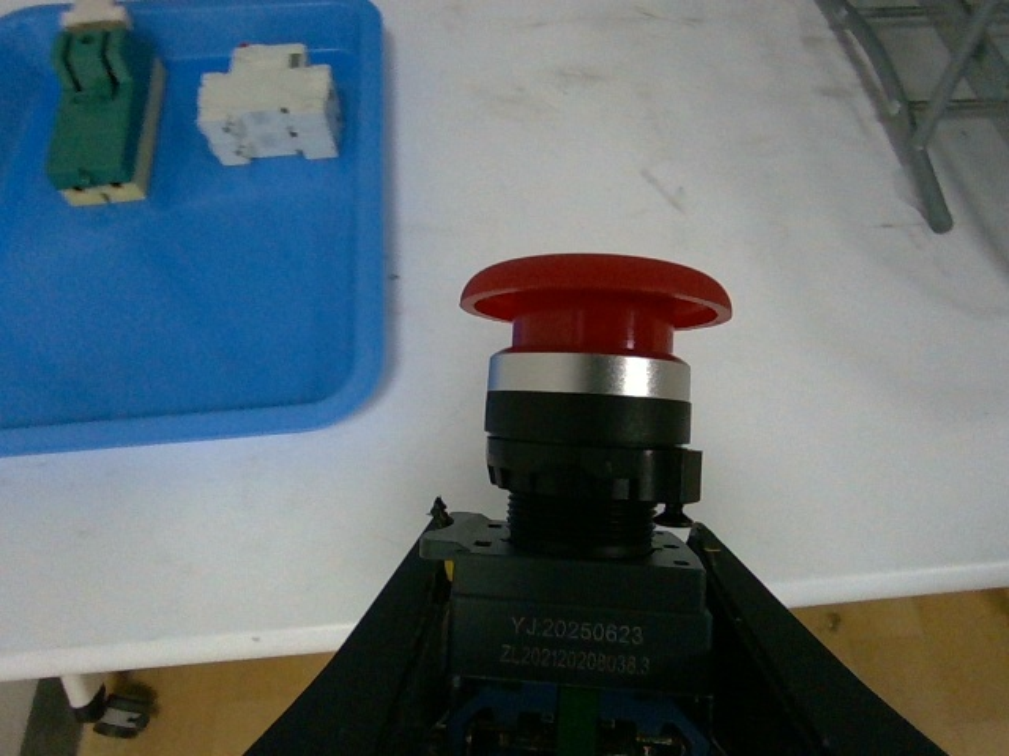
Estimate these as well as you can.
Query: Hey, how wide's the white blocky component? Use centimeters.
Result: 8.0
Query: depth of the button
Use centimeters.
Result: 7.7
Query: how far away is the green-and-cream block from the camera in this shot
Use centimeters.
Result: 37.2
